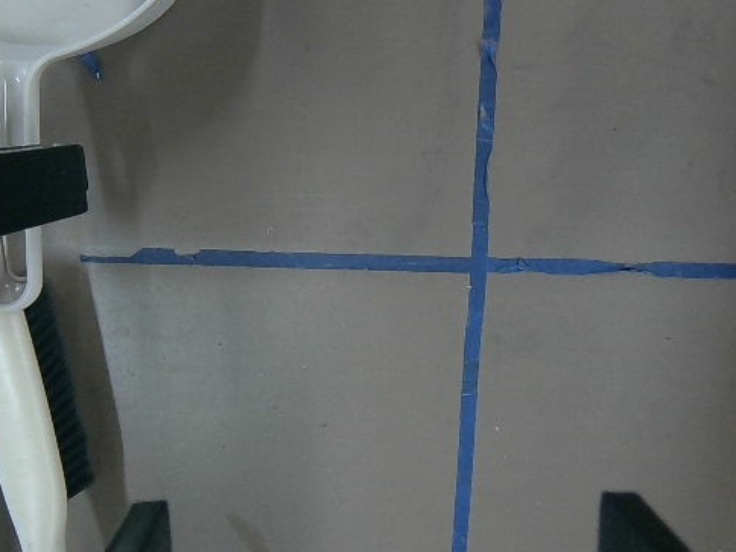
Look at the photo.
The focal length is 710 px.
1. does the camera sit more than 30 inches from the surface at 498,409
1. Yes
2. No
2.
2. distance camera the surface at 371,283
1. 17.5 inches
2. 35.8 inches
1.
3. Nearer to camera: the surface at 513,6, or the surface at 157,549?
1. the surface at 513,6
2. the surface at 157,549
2.
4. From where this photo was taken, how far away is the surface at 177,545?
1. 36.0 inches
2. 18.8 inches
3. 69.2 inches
2.
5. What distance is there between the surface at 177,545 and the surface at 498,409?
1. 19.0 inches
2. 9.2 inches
2.
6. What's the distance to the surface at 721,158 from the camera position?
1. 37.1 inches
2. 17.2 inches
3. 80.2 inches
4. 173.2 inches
2.
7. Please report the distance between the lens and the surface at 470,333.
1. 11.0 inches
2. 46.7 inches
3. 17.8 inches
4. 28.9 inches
3.
